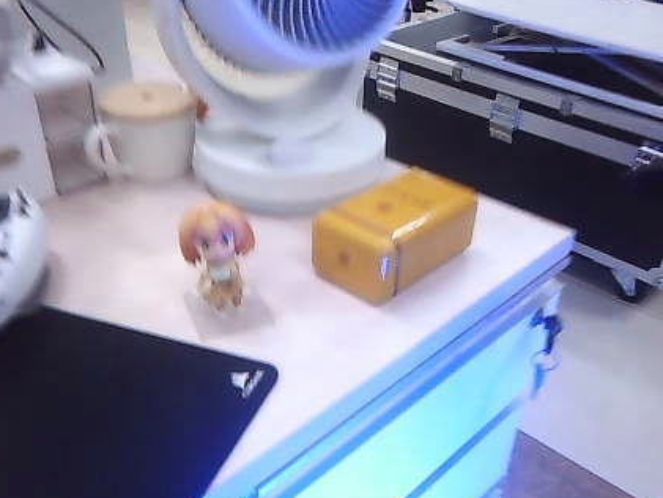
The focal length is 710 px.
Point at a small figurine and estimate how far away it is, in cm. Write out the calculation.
Position in the image: (213, 232)
Endpoints: (200, 206), (242, 294)
Size in the image = √((242 - 200)² + (294 - 206)²) = 98 px
Actual size ≈ 7.5 cm
Depth = focal length × actual size / size in the image = 710 × 7.5 / 98 = 54.3 cm
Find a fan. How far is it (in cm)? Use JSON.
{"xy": [301, 11], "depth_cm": 62.5}
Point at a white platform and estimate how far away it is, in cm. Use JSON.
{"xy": [630, 27], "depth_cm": 176.3}
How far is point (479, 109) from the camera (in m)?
1.934
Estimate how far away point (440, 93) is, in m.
2.006
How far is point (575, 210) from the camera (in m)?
1.850
